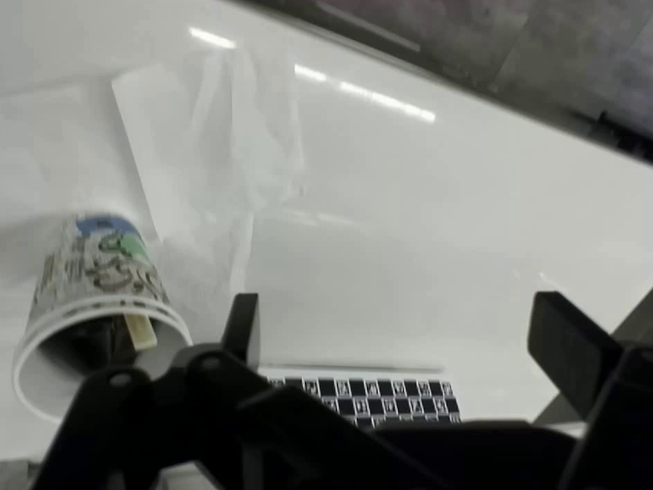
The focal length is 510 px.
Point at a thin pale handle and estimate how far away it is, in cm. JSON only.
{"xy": [140, 331], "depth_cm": 24.5}
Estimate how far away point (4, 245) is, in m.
0.333
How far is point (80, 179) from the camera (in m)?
0.326
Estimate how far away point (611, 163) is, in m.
0.531
